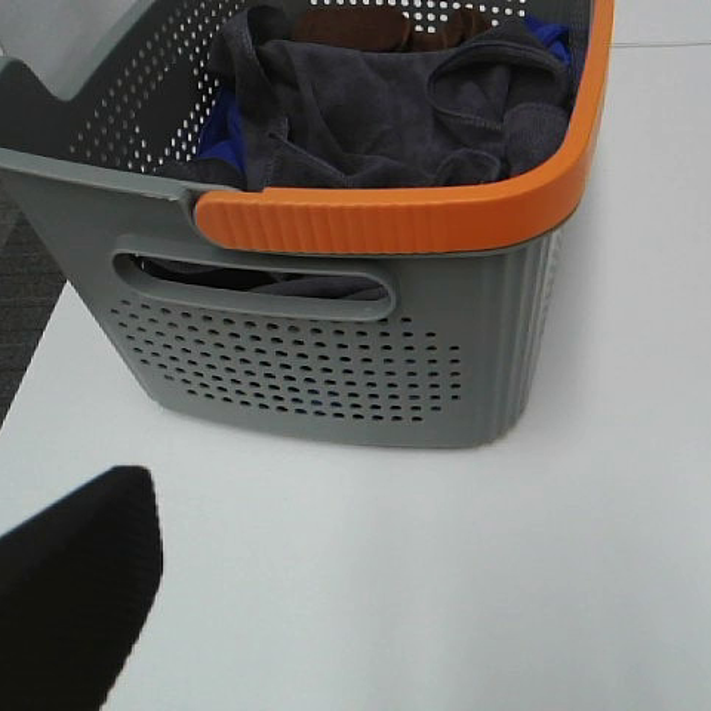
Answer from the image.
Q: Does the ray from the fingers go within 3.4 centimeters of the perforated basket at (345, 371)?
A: No.
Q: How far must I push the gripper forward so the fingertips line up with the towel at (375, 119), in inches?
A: 17.1 inches.
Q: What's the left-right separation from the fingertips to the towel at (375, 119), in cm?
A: Estimate: 4.4 centimeters to the left.
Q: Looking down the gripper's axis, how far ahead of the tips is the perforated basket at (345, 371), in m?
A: Looks like 0.218 meters.
